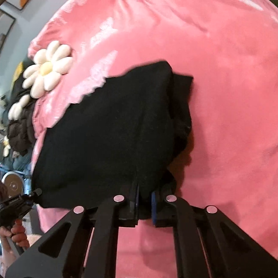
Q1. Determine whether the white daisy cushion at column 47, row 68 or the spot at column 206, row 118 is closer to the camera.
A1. The spot at column 206, row 118.

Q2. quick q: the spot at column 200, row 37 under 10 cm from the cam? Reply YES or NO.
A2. NO.

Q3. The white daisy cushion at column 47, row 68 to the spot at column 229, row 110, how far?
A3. ~117.0 cm.

